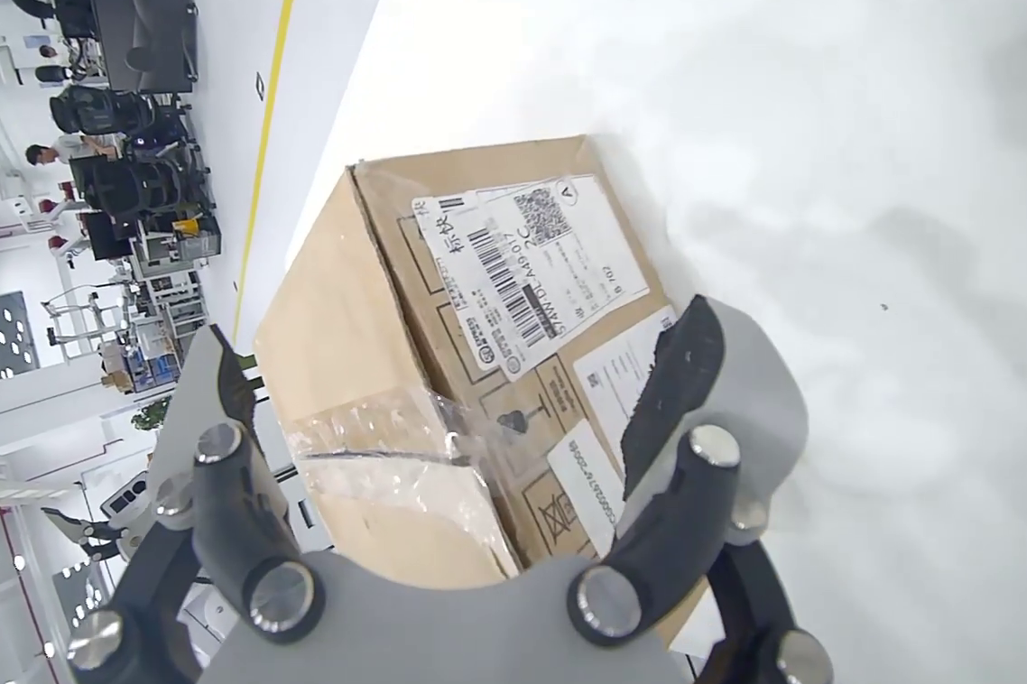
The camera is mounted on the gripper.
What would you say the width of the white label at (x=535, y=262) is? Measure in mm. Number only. 77
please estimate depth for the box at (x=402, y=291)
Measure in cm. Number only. 16.3
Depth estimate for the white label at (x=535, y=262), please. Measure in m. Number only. 0.195
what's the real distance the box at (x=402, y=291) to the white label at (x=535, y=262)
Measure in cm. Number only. 6.6
